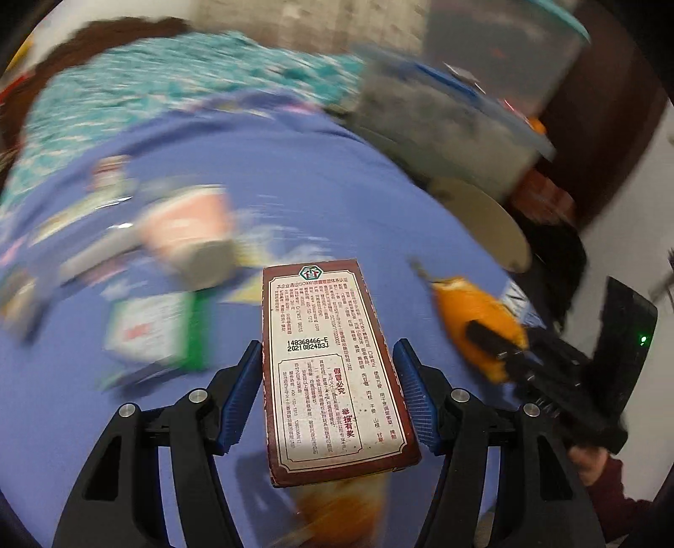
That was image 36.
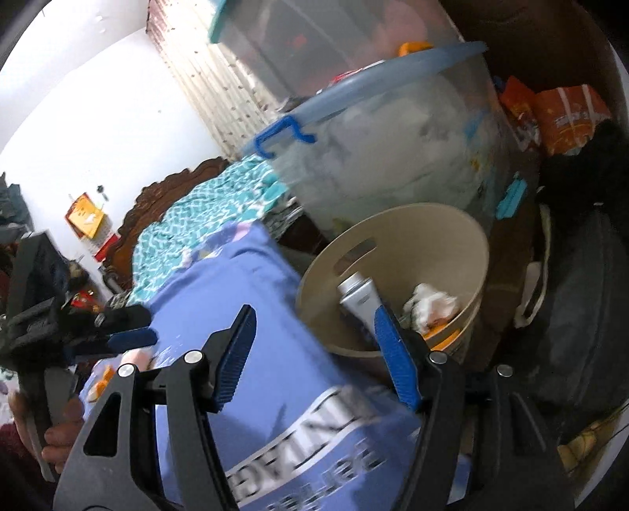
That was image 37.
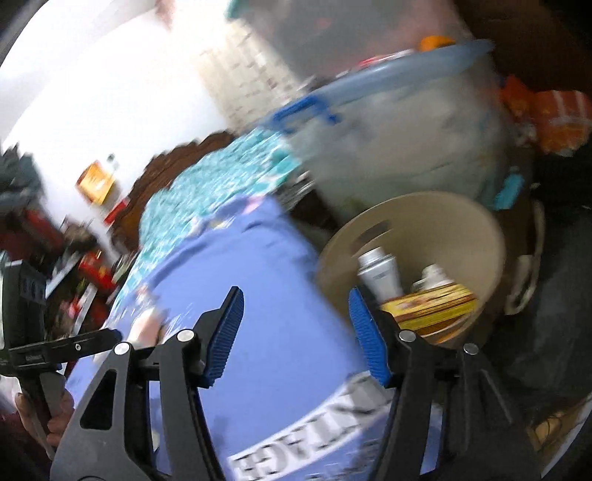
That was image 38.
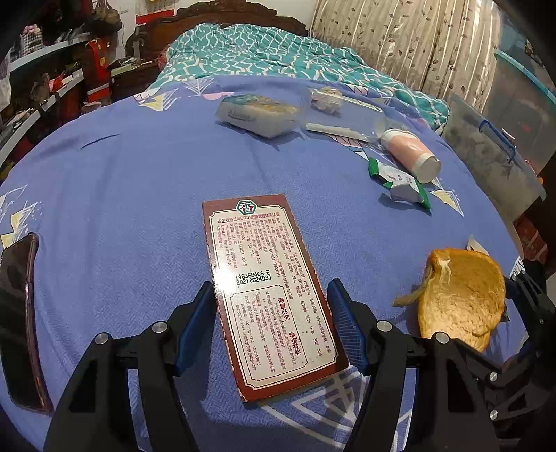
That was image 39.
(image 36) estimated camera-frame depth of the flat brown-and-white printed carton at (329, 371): 104 millimetres.
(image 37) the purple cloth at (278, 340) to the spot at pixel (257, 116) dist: 1678 millimetres.
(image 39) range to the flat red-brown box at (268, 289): 111 millimetres.
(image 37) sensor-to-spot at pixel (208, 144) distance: 2242 millimetres.
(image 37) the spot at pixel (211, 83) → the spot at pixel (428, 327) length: 2214 millimetres.
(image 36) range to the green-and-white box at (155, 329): 161 millimetres.
